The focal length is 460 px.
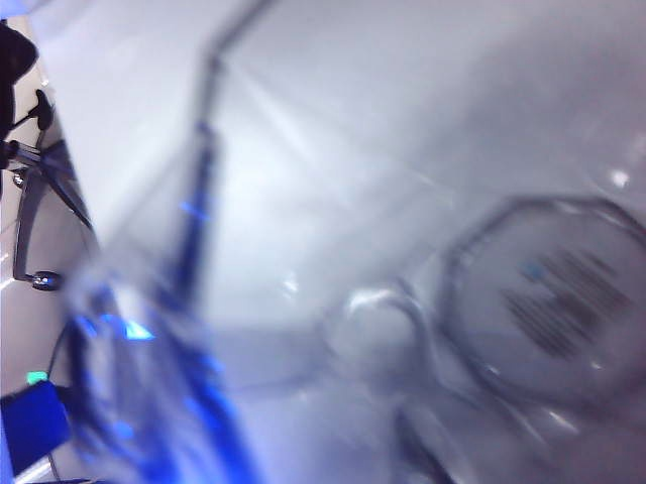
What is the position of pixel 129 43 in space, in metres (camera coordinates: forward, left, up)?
(0.226, 0.097, 0.096)

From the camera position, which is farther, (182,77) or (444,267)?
(182,77)

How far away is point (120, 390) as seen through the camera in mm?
183

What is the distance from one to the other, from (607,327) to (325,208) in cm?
9.0

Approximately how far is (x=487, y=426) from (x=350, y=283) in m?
0.057

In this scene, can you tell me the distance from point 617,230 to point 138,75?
20.6 cm

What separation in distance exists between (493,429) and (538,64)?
4.20 inches

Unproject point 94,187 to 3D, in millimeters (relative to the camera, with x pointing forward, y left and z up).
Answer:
(215, 109, 25)

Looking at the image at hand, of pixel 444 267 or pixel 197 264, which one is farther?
pixel 197 264

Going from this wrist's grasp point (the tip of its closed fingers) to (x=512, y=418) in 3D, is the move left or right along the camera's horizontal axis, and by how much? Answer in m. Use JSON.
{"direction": "right", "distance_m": 0.058}

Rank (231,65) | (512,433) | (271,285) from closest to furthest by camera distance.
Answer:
(512,433) < (271,285) < (231,65)

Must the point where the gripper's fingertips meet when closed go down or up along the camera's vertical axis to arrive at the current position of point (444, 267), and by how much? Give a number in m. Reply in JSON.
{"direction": "up", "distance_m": 0.029}

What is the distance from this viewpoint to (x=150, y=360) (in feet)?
0.589

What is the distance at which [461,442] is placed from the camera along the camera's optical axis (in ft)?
0.416

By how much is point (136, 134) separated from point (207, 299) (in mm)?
90

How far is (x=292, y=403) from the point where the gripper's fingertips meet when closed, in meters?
0.057

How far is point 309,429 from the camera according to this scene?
14.6 centimetres

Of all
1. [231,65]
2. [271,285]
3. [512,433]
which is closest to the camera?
[512,433]

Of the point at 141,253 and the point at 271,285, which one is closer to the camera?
the point at 271,285

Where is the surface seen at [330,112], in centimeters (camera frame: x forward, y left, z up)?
(16.7, -0.1, 4.7)

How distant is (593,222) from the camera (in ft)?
0.406

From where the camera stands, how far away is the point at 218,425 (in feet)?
0.527

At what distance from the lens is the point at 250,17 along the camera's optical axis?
194 mm

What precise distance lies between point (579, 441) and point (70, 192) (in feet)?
3.495

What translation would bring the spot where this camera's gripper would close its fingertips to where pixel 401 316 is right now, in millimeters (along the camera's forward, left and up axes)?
(45, -31, 14)

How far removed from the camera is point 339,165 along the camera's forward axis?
0.528 feet

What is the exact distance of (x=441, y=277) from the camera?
0.138 m
